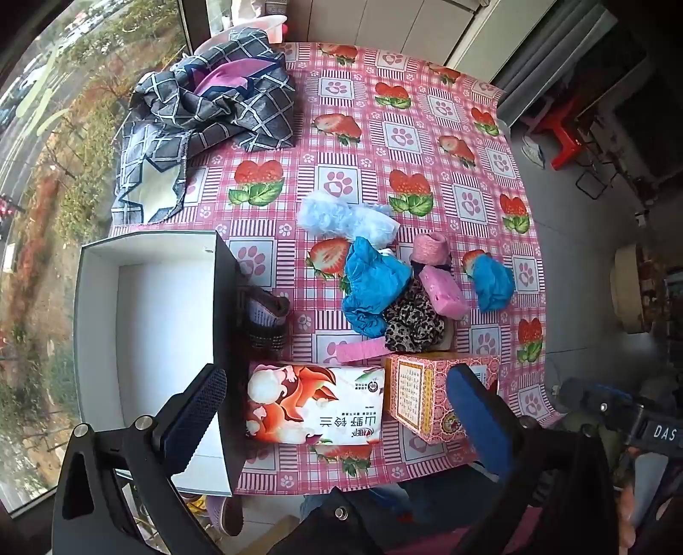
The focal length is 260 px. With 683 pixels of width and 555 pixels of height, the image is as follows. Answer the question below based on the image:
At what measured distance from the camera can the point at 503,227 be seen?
41.3cm

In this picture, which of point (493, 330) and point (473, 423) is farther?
point (493, 330)

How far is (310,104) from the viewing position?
39.4 cm

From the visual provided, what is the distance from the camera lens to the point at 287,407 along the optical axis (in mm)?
252

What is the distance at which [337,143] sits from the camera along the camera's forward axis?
38.6cm

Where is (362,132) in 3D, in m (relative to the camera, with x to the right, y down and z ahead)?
(0.048, -0.278, 0.398)

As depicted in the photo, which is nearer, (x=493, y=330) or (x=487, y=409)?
(x=487, y=409)

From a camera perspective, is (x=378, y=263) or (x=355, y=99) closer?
(x=378, y=263)

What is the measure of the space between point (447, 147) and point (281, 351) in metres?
0.47

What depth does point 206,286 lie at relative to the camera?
1.039ft

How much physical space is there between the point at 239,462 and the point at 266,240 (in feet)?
0.95

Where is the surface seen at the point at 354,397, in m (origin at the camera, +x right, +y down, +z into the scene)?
(0.021, 0.114, 0.265)

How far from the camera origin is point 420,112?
16.90 inches

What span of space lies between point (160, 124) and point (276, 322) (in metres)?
0.40

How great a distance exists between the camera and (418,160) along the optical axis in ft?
1.33

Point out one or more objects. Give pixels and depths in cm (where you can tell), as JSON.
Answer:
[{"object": "leopard-print scrunchie", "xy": [412, 320], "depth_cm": 29.0}, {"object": "dark sock", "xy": [267, 316], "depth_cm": 27.3}, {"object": "strawberry tablecloth", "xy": [427, 128], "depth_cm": 42.4}, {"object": "pink sponge", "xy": [444, 290], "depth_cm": 29.1}, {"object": "dark checked cloth", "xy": [214, 115], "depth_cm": 30.5}, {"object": "red stool", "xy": [564, 137]}]

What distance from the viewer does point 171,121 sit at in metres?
0.28

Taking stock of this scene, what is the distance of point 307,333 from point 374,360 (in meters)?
0.09
